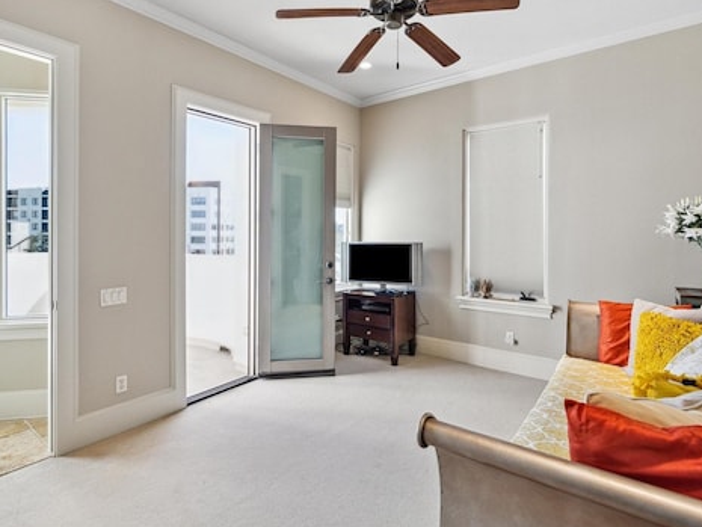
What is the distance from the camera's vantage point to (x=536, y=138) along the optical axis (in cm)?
396

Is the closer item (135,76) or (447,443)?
(447,443)

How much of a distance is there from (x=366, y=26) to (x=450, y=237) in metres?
2.24

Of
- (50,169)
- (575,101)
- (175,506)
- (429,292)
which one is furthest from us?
(429,292)

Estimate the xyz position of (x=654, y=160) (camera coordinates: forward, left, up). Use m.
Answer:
(3.33, -2.43, 0.83)

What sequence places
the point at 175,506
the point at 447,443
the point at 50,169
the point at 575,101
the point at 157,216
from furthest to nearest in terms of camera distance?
the point at 575,101
the point at 157,216
the point at 50,169
the point at 175,506
the point at 447,443

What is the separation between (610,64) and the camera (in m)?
3.47

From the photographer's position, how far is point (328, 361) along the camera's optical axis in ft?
13.4

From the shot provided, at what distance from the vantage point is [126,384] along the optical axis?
2923 millimetres

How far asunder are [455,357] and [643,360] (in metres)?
2.39

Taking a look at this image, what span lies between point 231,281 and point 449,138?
9.98 feet

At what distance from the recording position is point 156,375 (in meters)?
3.10

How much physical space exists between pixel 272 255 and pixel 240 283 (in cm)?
93

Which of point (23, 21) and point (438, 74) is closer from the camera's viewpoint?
point (23, 21)

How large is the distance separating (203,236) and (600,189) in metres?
4.48

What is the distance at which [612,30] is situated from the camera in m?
3.33

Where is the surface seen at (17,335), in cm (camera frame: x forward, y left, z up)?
(311, 246, -53)

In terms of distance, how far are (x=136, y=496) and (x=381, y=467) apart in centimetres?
129

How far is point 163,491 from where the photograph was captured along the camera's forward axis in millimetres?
2194

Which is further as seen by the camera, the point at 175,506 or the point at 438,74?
the point at 438,74

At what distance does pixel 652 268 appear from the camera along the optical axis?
132 inches

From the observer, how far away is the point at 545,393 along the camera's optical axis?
230 centimetres

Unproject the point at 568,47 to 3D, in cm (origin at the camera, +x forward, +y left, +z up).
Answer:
(360, -190, 189)
